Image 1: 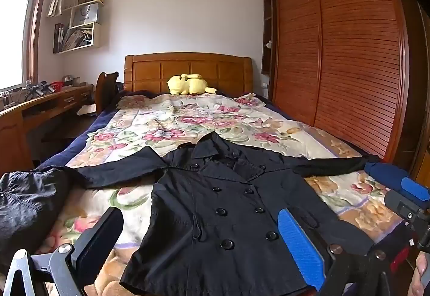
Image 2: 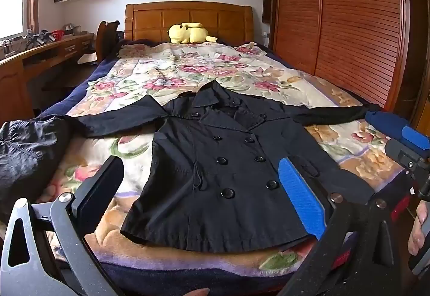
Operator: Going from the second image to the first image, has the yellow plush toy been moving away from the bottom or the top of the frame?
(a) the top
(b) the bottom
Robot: a
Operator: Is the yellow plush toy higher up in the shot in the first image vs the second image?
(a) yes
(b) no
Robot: b
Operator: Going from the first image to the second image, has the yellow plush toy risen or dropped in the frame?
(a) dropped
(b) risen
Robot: b
